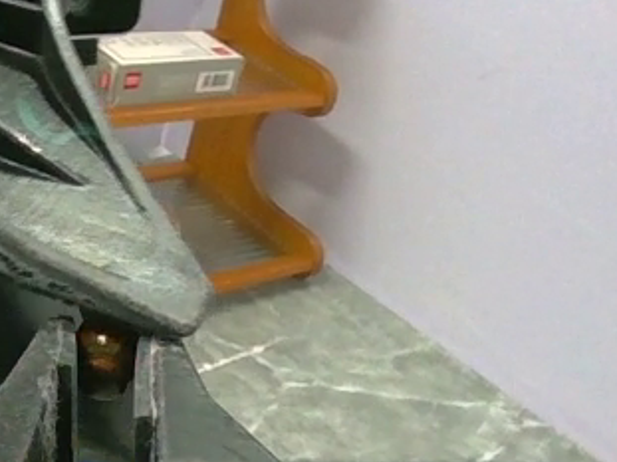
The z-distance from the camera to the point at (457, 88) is 68.5 cm.
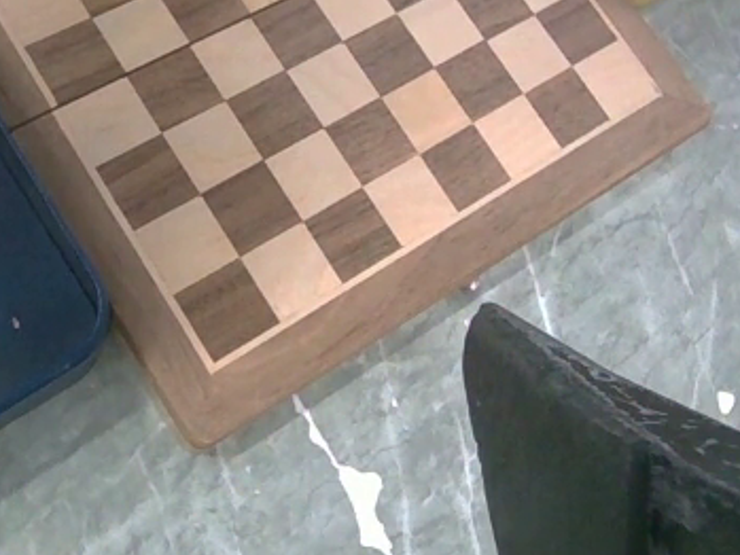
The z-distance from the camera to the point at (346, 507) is 37.5 cm.
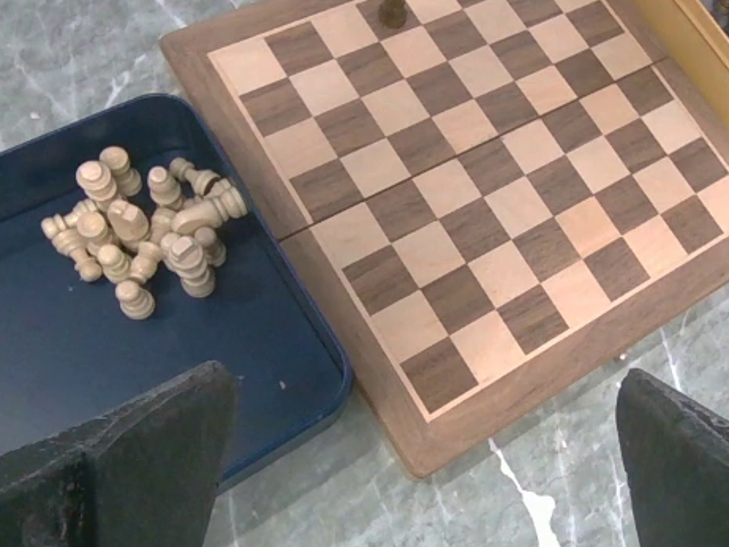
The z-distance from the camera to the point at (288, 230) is 37.3 cm.
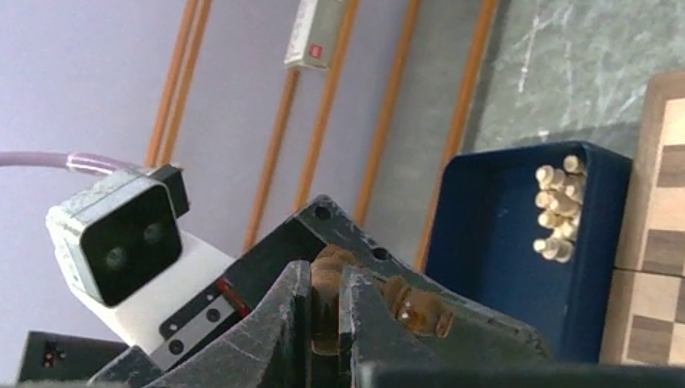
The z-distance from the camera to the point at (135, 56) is 73.9 cm.
